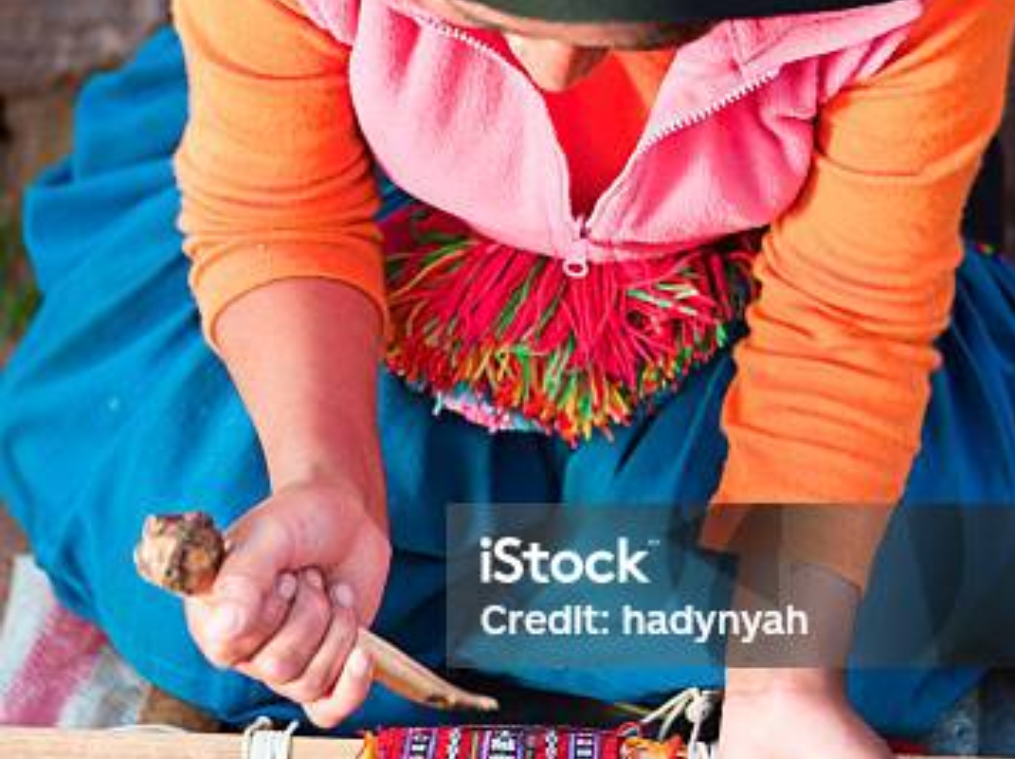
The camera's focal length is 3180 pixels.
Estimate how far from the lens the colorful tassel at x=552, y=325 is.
About 78.0 inches from the camera.

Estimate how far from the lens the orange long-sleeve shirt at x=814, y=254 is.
About 73.7 inches from the camera.

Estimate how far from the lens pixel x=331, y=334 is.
About 74.5 inches from the camera.

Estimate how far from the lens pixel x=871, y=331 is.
About 73.3 inches from the camera.

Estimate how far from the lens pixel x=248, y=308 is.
About 74.6 inches from the camera.

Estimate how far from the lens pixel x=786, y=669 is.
About 71.2 inches from the camera.

